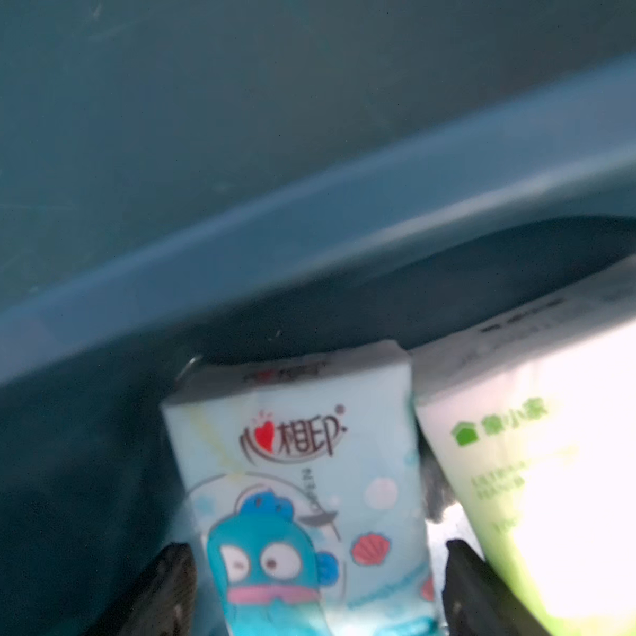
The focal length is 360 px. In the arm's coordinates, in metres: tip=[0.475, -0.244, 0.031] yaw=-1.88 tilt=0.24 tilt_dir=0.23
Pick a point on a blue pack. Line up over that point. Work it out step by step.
Blue pack: at (296, 467)
Where the gripper would land: (319, 544)
Gap right in the picture ≈ -0.005 m
Gap up in the picture ≈ 0.025 m
Picture right, in the arm's axes = (cos(yaw), sin(yaw)) = (cos(-1.88), sin(-1.88)) = (-0.304, -0.953)
Picture up, in the arm's axes = (-sin(yaw), cos(yaw)) = (0.953, -0.304)
Move = gap right × picture right + gap up × picture up = -0.005 × (-0.304, -0.953) + 0.025 × (0.953, -0.304) = (0.025, -0.003) m
Target = tip + move = (0.475, -0.244) + (0.025, -0.003) = (0.500, -0.247) m
Length of the move = √(0.025² + (-0.003)²) = 0.025 m
Already lined up (within 0.02 m)? 0.025 ≥ 0.02, so no
